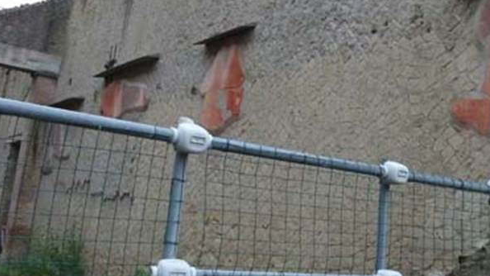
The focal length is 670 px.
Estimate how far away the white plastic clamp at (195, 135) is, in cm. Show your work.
Edges: (173, 136), (213, 136)
Physical size ≈ 12.6 cm
Size in pixels = 213 − 173 = 40 px
Distance = focal length × physical size ÷ size in pixels = 670 × 12.6 ÷ 40 = 211.1 cm
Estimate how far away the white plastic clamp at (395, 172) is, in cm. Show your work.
Edges: (381, 172), (409, 172)
Physical size ≈ 11.8 cm
Size in pixels = 409 − 381 = 28 px
Distance = focal length × physical size ÷ size in pixels = 670 × 11.8 ÷ 28 = 282.4 cm
